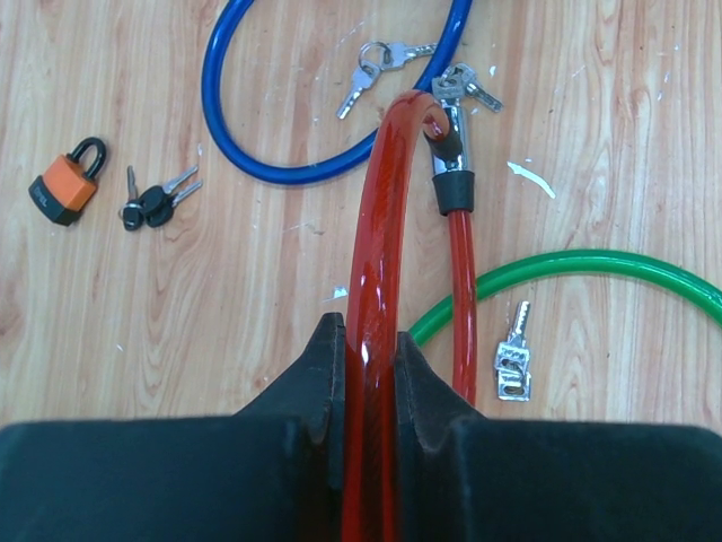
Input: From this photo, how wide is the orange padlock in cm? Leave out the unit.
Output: 4.2
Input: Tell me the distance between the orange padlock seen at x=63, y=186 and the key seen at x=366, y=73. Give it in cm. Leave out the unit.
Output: 26.0
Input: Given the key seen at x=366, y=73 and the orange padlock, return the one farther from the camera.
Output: orange padlock
